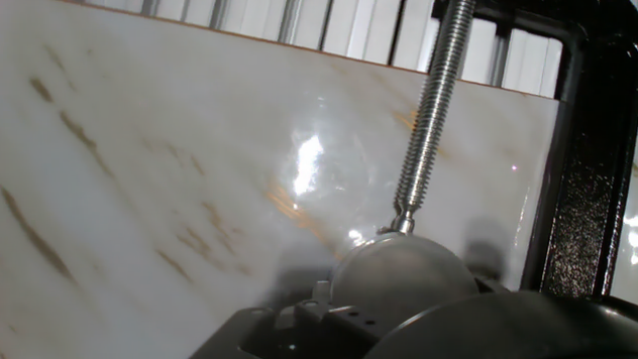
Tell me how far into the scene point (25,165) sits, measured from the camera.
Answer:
~28.4 cm
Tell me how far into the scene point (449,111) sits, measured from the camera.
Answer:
~29.2 cm
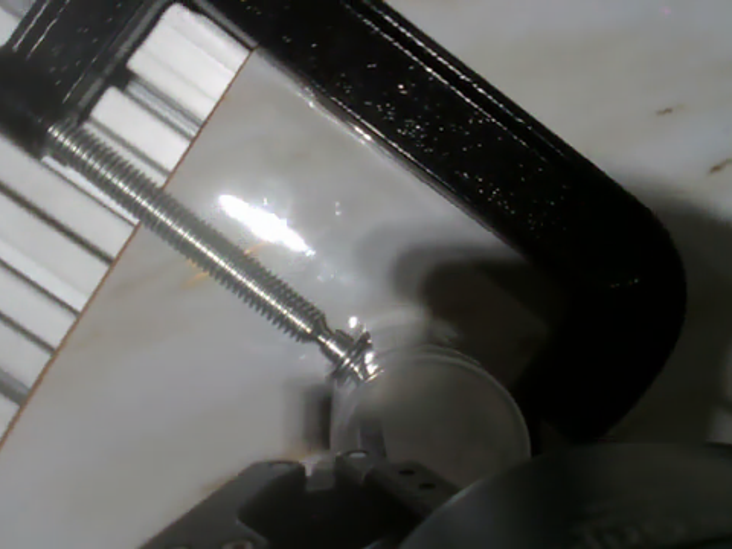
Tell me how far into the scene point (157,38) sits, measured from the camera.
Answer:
~29.5 cm
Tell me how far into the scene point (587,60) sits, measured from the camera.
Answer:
~30.3 cm
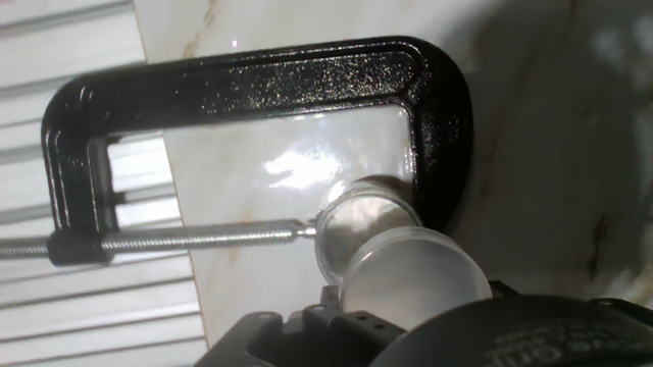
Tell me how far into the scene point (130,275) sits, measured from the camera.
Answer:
~34.7 cm
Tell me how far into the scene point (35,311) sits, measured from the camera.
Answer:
~35.3 cm
